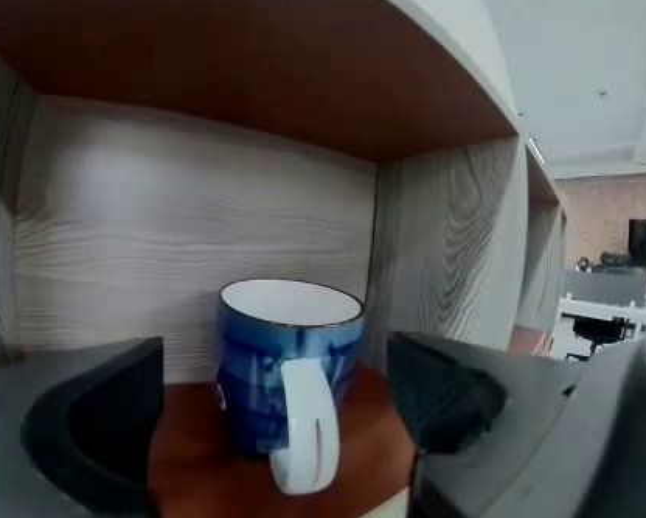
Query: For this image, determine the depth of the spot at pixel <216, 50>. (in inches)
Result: About 2.9 in from the camera.
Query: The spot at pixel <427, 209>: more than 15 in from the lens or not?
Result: no
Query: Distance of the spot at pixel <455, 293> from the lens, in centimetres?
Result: Close to 16.4 cm.
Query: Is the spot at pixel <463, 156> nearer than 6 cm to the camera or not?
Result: no
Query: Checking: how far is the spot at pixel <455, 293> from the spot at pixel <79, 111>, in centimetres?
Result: Just about 30.0 cm.
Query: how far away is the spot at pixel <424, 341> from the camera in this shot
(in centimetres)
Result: Approximately 7.4 cm.
